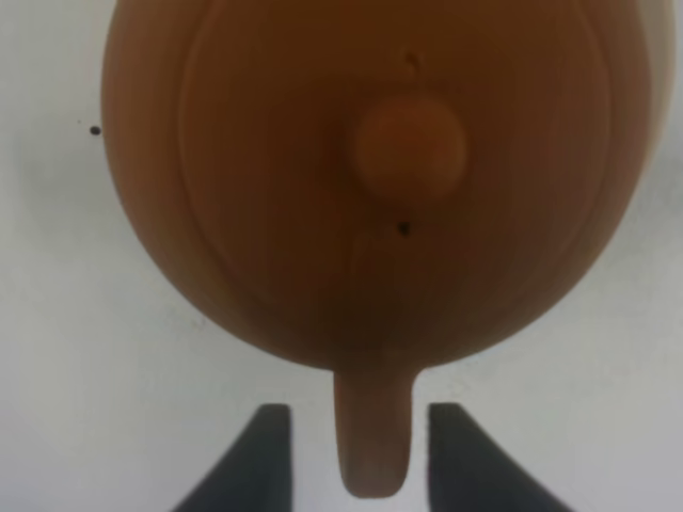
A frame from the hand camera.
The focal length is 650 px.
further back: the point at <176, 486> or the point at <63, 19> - the point at <176, 486>
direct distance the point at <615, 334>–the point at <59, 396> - 0.16 m
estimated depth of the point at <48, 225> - 0.18 m
